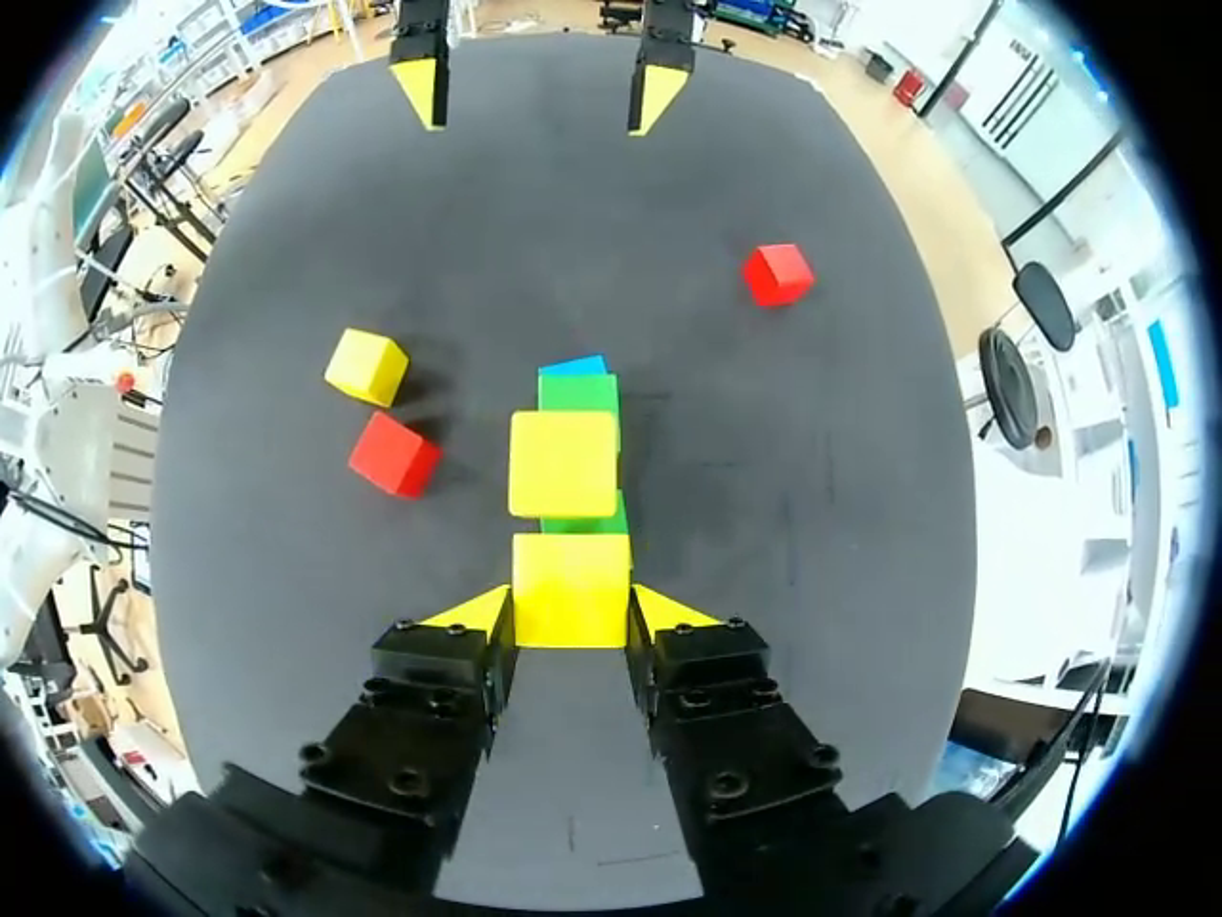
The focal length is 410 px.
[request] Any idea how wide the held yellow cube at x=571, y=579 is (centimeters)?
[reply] 2.9 cm
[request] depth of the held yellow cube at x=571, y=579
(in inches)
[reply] 3.7 in or so.
